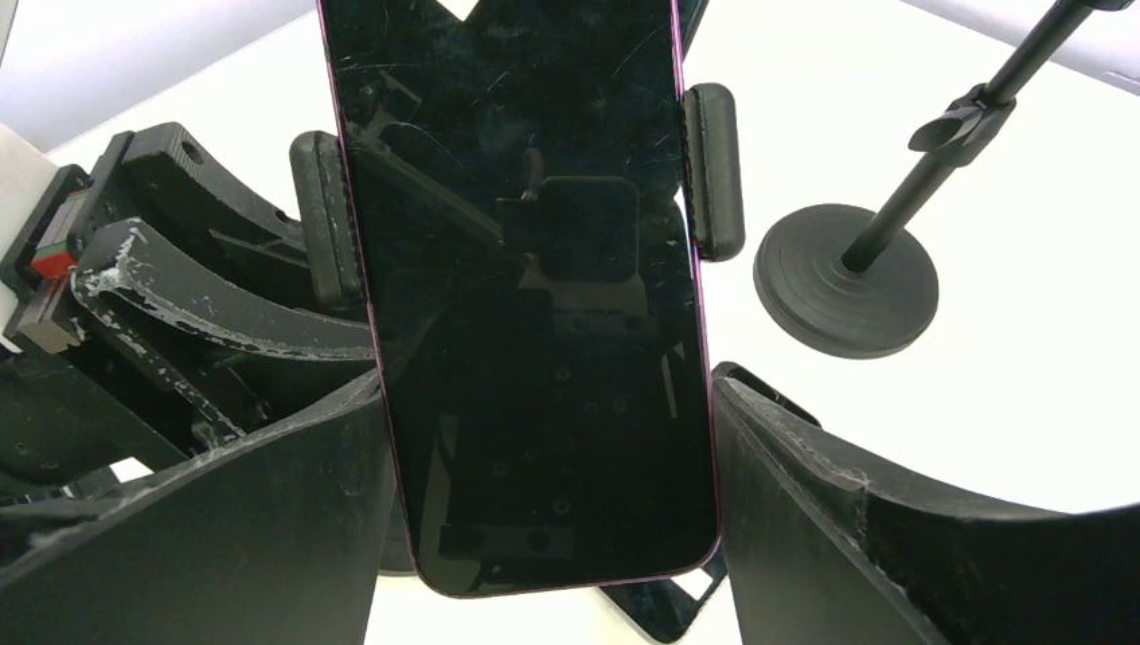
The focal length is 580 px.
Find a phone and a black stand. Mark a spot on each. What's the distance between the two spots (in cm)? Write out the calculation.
Phone: pixel (508, 97), depth ~ 11.1 cm
Black stand: pixel (848, 292), depth ~ 35.2 cm
Gap in the image plane ~ 18.6 cm
Depth gap = 35.2 - 11.1 = 24.1 cm
Total distance = sqrt(gap in the image plane**2 + depth gap**2) = sqrt(18.6**2 + 24.1**2) = 30.4 cm
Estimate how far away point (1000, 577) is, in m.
0.054
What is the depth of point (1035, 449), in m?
0.317
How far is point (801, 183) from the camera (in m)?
0.419
